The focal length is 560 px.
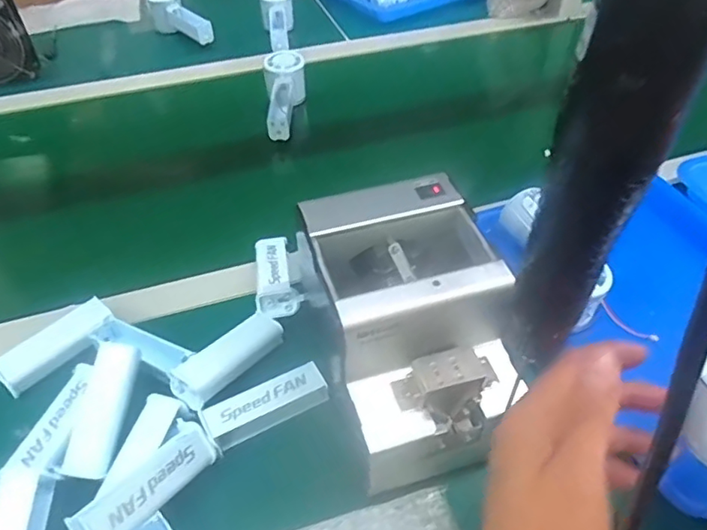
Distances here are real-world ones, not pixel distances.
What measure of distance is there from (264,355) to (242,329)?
0.032 m

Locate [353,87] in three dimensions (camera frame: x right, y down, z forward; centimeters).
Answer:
(-0.1, -35.1, 110.2)

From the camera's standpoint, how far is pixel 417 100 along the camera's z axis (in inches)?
43.21

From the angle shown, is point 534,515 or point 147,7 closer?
point 534,515

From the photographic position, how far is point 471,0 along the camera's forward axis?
101.5cm

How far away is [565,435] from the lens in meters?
0.264

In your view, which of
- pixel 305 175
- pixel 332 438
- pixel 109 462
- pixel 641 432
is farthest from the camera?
pixel 305 175

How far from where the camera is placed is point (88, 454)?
16.40 inches

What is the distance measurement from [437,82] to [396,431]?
2.763ft

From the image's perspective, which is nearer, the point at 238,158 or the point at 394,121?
the point at 394,121

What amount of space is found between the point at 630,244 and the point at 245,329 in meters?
0.437

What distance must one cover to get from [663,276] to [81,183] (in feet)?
3.442

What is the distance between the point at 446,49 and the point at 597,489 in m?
0.926

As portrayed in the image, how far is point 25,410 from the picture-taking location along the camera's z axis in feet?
1.545

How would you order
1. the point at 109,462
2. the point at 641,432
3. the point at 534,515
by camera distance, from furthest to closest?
the point at 109,462 > the point at 641,432 > the point at 534,515

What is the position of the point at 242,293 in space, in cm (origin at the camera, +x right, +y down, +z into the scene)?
(-11.3, 2.9, 56.9)

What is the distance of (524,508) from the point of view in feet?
0.838

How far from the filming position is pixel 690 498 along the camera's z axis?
1.267 ft

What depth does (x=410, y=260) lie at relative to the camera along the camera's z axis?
1.459 ft

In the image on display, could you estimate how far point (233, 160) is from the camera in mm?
1181

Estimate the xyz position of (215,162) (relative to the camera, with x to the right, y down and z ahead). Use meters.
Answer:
(-0.293, -0.218, 1.187)

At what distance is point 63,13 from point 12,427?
0.839 meters

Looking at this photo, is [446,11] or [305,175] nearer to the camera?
[305,175]
